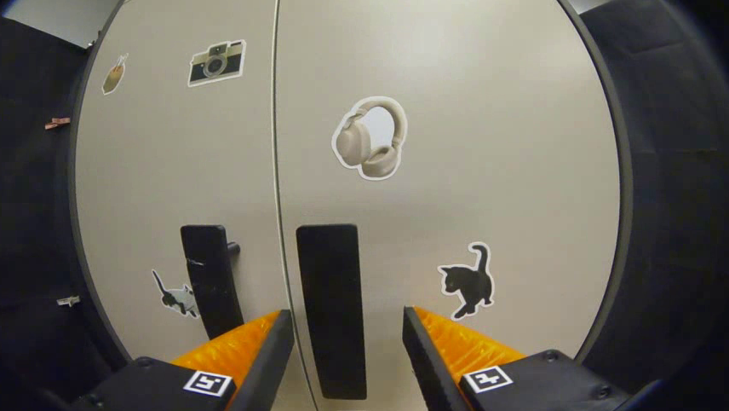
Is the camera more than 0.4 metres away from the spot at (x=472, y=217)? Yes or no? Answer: no
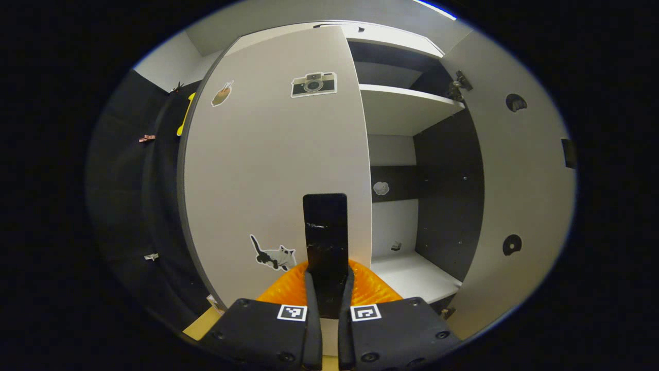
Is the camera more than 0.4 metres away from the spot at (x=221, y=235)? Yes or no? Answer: no
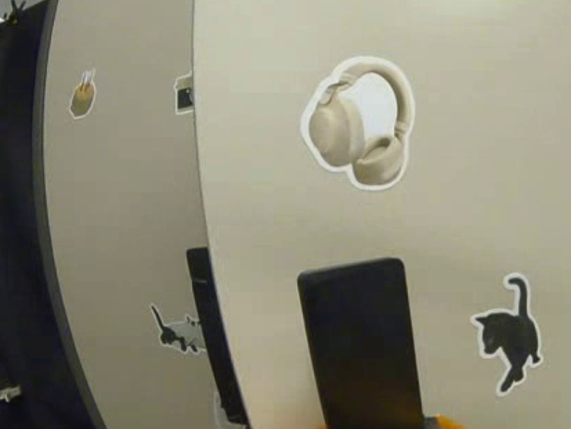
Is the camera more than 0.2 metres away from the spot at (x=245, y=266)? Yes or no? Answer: no
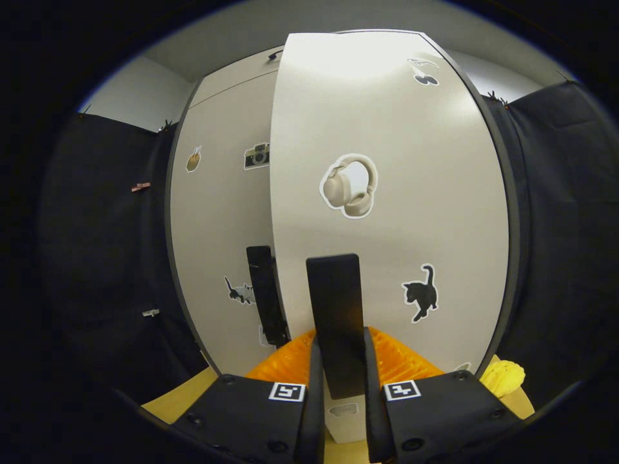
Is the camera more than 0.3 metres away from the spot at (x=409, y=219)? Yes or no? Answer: no
